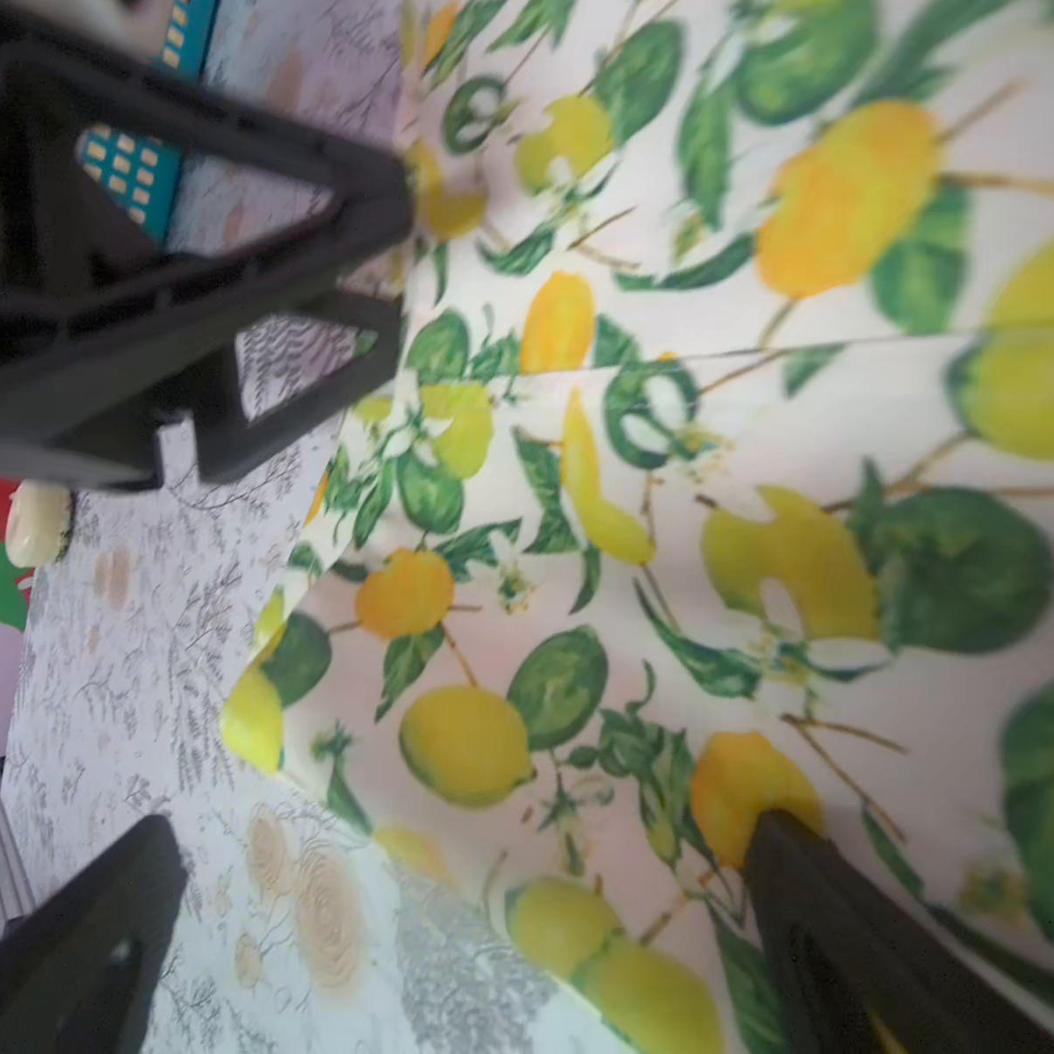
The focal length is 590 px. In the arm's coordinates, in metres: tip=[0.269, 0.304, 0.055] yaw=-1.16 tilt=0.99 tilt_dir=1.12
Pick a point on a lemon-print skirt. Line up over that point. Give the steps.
Lemon-print skirt: pixel (819, 499)
Going straight down, the gripper lands at: (540, 824)
Offset right in the picture ≈ 0.052 m
Offset up in the picture ≈ 0.048 m
Picture right, in the arm's axes = (cos(yaw), sin(yaw)) = (cos(-1.16), sin(-1.16)) = (0.399, -0.917)
Picture up, in the arm's axes = (-sin(yaw), cos(yaw)) = (0.917, 0.399)
Move = offset right * picture right + offset up * picture up = 0.052 * (0.399, -0.917) + 0.048 * (0.917, 0.399) = (0.065, -0.029) m
Goal = tip + move = (0.269, 0.304) + (0.065, -0.029) = (0.334, 0.275) m
Distance to move = sqrt(0.065^2 + (-0.029)^2) = 0.071 m
Lined up already (within 0.02 m)? 0.071 >= 0.02, so no
